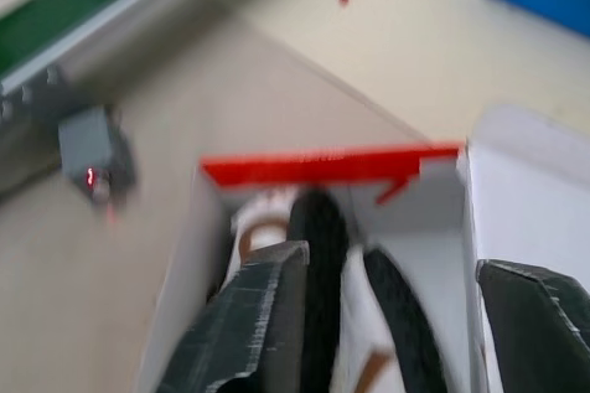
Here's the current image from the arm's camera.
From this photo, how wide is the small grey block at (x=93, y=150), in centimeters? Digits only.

5.1

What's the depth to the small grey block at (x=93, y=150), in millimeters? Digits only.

348

